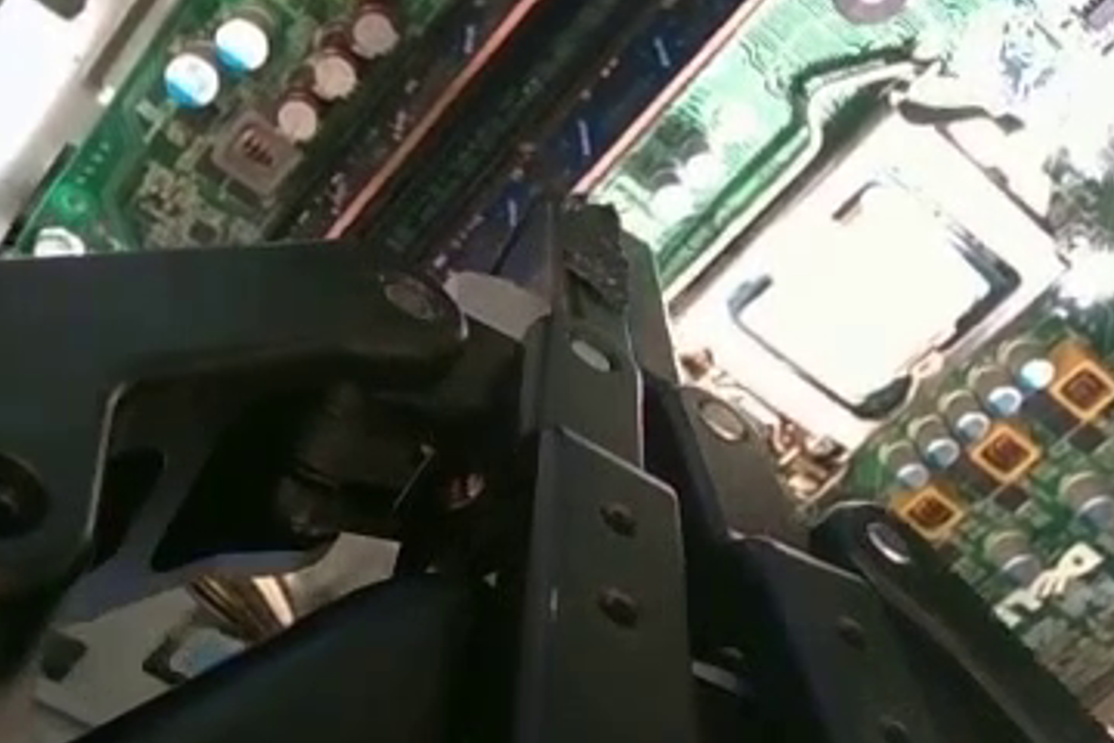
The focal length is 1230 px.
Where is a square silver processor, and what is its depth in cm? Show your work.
Pixel: (892, 270)
Edge pixels: (747, 391), (997, 179)
Size in the image = √((997 − 747)² + (391 − 179)²) = 328 px
True size ≈ 5.6 cm
Distance = focal length × true size / size in the image = 1230 × 5.6 / 328 = 21.0 cm
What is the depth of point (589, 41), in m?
0.18
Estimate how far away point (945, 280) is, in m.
0.21
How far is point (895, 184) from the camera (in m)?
0.20
